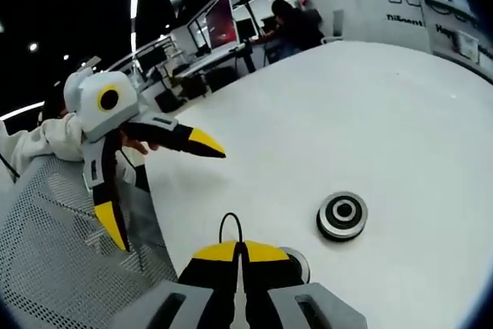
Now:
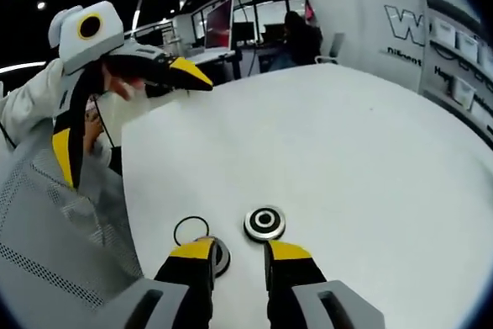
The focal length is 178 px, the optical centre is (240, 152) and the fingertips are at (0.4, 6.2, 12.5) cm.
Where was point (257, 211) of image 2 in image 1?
[333, 201]
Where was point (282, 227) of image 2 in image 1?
[364, 220]
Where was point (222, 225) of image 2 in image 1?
[290, 226]
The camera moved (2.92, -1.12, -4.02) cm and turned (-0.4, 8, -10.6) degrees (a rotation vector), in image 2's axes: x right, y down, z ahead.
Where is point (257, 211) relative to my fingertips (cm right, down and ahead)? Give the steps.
Match in image 1: (333, 201)
Lens distortion: too large to triangulate
Depth ~ 18.0 cm
Right of the camera ~ 1.7 cm
Down from the camera ~ 6.2 cm
Offset = (right, down, depth) - fingertips = (1.7, 6.2, 18.0) - (0.4, 6.2, 12.5) = (1.3, 0.0, 5.5) cm
Between the fingers? no
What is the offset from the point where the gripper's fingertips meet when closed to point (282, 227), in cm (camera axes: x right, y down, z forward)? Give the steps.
Match in image 1: (364, 220)
Lens distortion: too large to triangulate
Depth ~ 16.3 cm
Right of the camera ~ 4.1 cm
Down from the camera ~ 7.5 cm
Offset = (right, down, depth) - fingertips = (4.1, 7.5, 16.3) - (0.4, 6.2, 12.5) = (3.7, 1.3, 3.8) cm
Between the fingers? no
